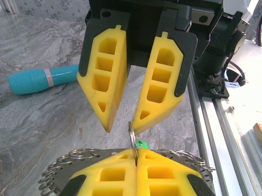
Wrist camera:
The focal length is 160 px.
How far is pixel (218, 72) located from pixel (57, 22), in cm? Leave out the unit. 57.6
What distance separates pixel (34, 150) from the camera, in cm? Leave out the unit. 23.7
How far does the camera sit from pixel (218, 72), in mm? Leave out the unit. 398
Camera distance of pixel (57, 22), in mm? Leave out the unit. 592
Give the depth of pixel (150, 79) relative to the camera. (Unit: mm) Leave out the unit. 97
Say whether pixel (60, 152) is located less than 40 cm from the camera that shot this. Yes
